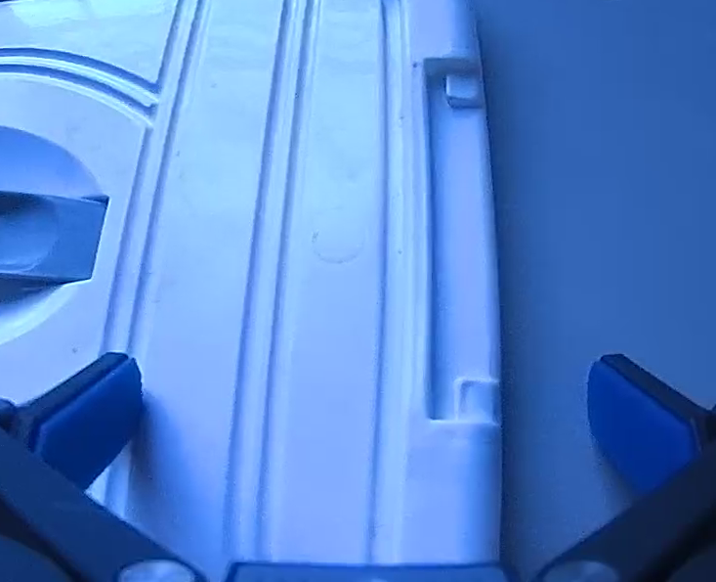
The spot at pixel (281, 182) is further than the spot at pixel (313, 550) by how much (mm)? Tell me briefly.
Something like 37 millimeters.
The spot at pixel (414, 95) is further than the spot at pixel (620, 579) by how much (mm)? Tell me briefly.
Something like 116 millimeters.
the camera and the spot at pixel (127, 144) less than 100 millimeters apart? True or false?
False
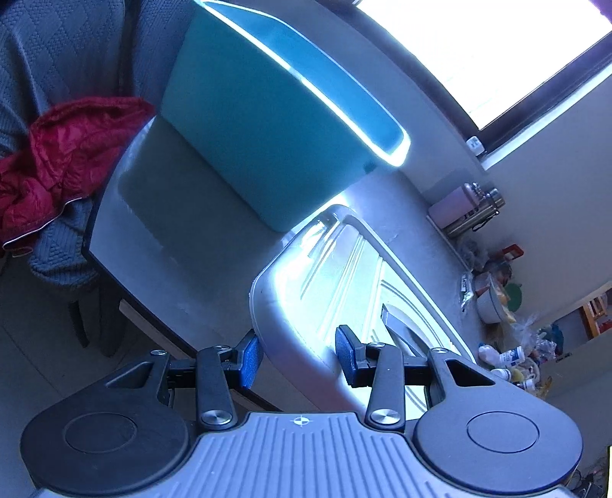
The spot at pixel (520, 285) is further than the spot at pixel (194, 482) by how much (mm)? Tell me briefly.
Something like 746 millimeters.
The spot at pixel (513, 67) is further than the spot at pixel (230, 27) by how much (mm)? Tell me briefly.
Something like 383 millimeters.
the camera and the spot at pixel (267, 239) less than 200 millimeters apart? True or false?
False
